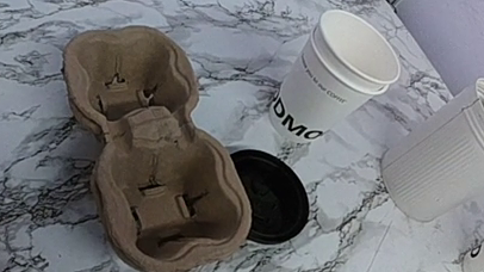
<question>If a level laser beam moves upward across the image from its bottom, which of the black lid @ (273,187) or the lidless white cup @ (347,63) does it cross first?</question>
<answer>the black lid</answer>
<question>If a plate must go to the left of both the lidless white cup and the black lid in the image, which one must it go beside, the black lid or the lidless white cup?</question>
<answer>the black lid</answer>
<question>Turn the image upside down: which of the black lid or the lidless white cup would now appear higher?</question>
<answer>the black lid</answer>
<question>Is the lidless white cup farther from the right or left edge of the photo?</question>
<answer>left</answer>
